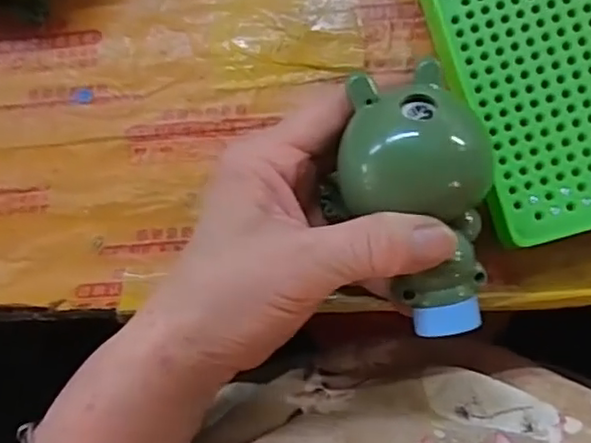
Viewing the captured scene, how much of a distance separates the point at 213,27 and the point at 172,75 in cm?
3.2

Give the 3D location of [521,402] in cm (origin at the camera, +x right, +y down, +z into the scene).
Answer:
(10.5, 8.4, 30.1)

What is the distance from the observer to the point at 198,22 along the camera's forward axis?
12.78 inches

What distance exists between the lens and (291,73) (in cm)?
31.6

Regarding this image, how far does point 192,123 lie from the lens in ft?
1.046

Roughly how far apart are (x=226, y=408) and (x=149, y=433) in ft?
0.246

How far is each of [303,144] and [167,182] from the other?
9.5cm

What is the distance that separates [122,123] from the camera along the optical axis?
0.322 meters

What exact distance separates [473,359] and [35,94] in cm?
26.6

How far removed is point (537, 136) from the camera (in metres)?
0.290

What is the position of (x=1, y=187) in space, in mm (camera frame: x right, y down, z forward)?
(-152, -18, 321)

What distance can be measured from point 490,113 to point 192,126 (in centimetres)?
14.2

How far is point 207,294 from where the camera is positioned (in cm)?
22.8

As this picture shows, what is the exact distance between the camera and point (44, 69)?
0.330m

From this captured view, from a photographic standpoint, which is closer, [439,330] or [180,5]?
[439,330]

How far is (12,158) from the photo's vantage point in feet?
1.061

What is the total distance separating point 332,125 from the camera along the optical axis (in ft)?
0.833

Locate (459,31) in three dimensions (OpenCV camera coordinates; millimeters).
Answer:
(75, -88, 300)

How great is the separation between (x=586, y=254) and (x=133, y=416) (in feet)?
0.689
